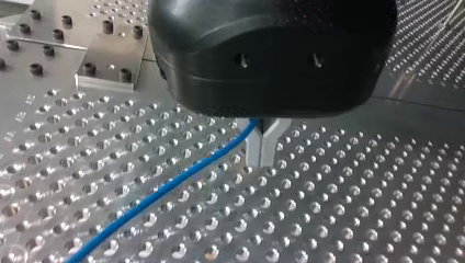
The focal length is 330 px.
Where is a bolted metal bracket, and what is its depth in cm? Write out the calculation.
Location: (109, 69)
Edges: (87, 51), (140, 63)
Apparent size = sqrt((140 - 87)**2 + (63 - 51)**2) = 54 px
Actual size ~ 5.0 cm
Depth = focal length * actual size / apparent size = 330 * 5.0 / 54 = 30.6 cm
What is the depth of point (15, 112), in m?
0.252
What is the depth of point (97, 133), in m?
0.256
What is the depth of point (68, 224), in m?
0.201
